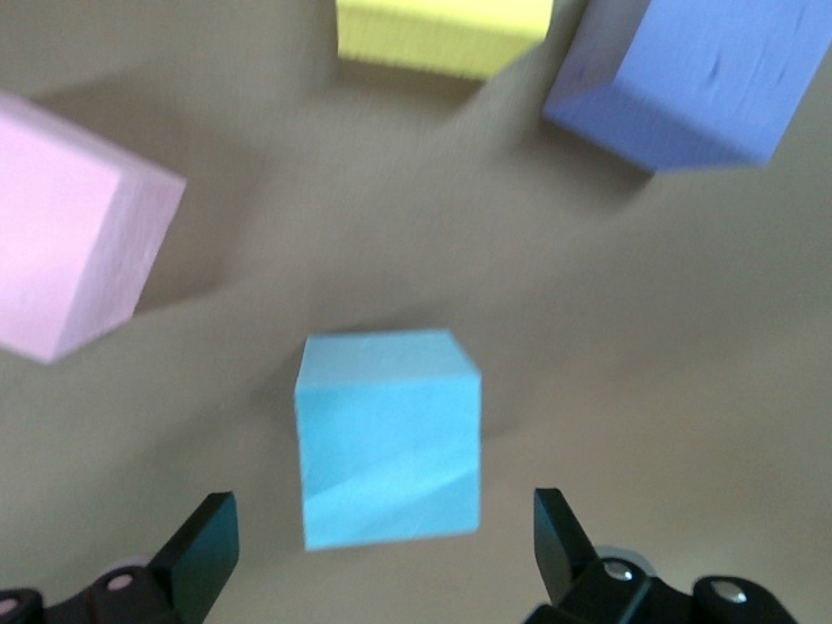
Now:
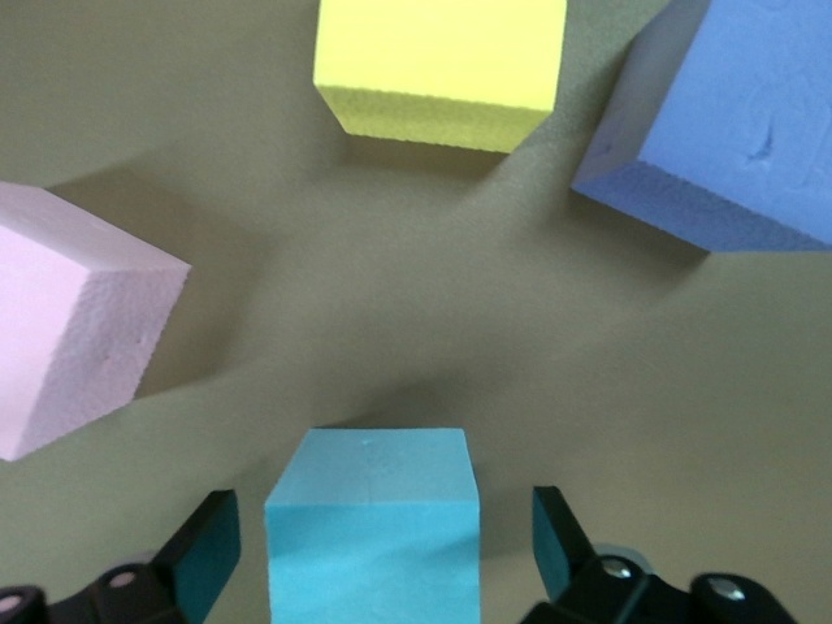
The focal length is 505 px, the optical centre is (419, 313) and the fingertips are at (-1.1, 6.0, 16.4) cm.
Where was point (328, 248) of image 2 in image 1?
[321, 166]
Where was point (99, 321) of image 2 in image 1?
[121, 230]
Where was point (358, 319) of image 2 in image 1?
[350, 234]
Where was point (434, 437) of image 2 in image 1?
[424, 338]
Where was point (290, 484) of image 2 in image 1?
[310, 375]
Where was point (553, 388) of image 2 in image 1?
[521, 294]
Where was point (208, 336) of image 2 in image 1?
[205, 252]
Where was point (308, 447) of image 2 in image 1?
[314, 350]
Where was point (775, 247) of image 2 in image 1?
[710, 166]
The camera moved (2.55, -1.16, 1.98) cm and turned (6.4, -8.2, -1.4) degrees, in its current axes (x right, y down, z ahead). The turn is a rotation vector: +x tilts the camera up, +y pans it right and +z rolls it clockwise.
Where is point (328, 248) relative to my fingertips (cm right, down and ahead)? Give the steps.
Match in image 1: (321, 166)
Lens distortion: small
With the camera's turn undone = (321, 166) rotated by (-6.4, 8.2, 1.4) degrees = (399, 226)
Parallax in x = 399 - 328 = 71 px
Pixels from centre = 399 - 419 = -20 px
Depth = (focal length * move right - pixels from centre * move ahead) / parallax = (505 * 2.55 - (-20) * 1.98) / 71 = (1287.75 - (-39.6)) / 71 = 1327.35 / 71 = 18.7 cm
Right of the camera = (x - centre x) * depth / focal length = (328 - 419) * 18.7 / 505 = -3.4 cm
Down from the camera = (y - centre y) * depth / focal length = (248 - 313) * 18.7 / 505 = -2.4 cm
From the fingertips = (right, down, depth) - fingertips = (-3.4, -2.4, 18.7) - (-1.1, 6.0, 16.4) = (-2.3, -8.4, 2.3) cm
Between the fingers? no
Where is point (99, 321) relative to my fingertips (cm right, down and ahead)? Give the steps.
Match in image 1: (121, 230)
Lens distortion: small
With the camera's turn undone = (121, 230) rotated by (-6.4, 8.2, 1.4) degrees = (216, 285)
Parallax in x = 216 - 99 = 117 px
Pixels from centre = 216 - 419 = -203 px
Depth = (focal length * move right - pixels from centre * move ahead) / parallax = (505 * 2.55 - (-203) * 1.98) / 117 = (1287.75 - (-401.94)) / 117 = 1689.69 / 117 = 14.4 cm
Right of the camera = (x - centre x) * depth / focal length = (99 - 419) * 14.4 / 505 = -9.1 cm
Down from the camera = (y - centre y) * depth / focal length = (321 - 313) * 14.4 / 505 = 0.2 cm
From the fingertips = (right, down, depth) - fingertips = (-9.1, 0.2, 14.4) - (-1.1, 6.0, 16.4) = (-8.0, -5.8, -2.0) cm
Between the fingers? no
